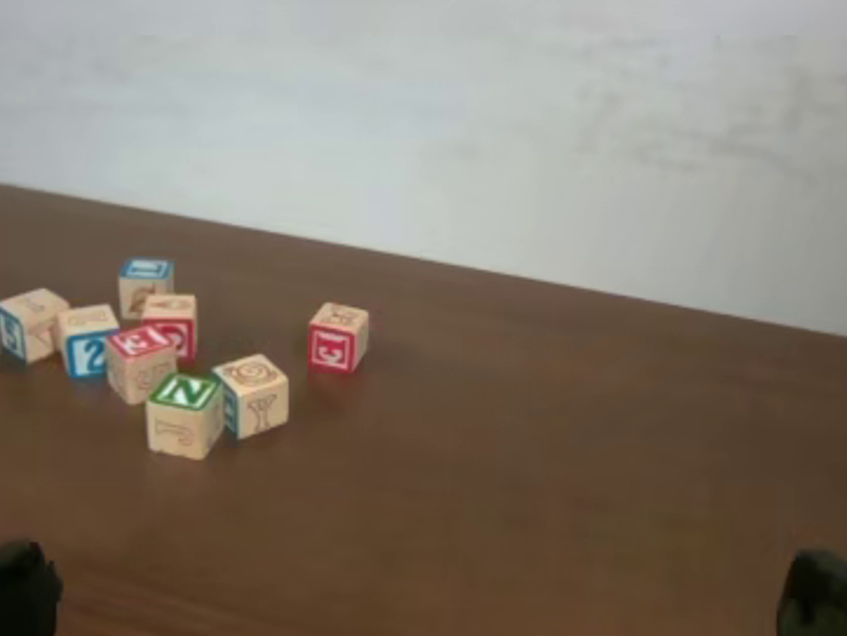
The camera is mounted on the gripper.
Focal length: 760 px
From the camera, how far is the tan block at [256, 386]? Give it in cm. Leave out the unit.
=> 40.2
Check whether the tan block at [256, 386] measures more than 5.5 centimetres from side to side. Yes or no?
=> no
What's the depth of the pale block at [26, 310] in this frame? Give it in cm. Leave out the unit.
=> 44.2
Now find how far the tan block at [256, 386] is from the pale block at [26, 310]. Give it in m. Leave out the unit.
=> 0.154
